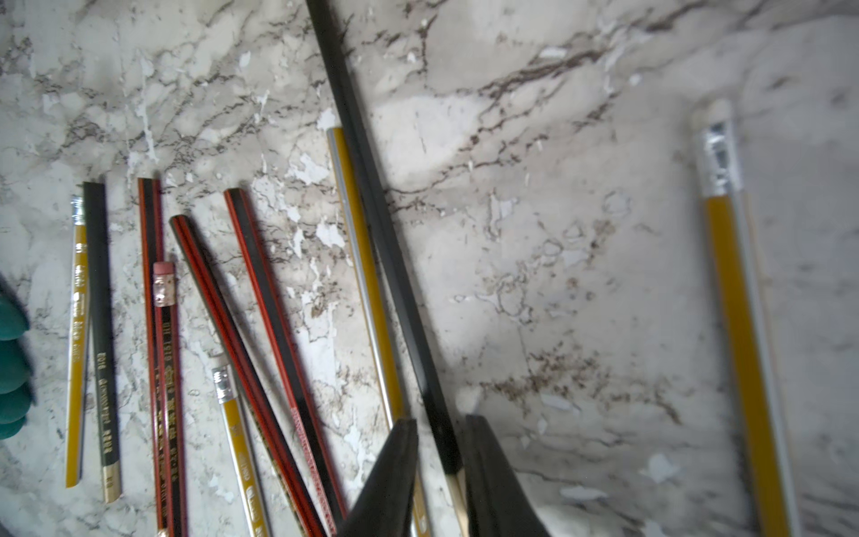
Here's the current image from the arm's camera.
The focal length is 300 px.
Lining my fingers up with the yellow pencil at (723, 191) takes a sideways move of 6.4 cm right.
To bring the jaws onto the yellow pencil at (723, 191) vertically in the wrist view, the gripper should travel 7.2 cm up.
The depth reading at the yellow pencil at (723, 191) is 6.7 cm.
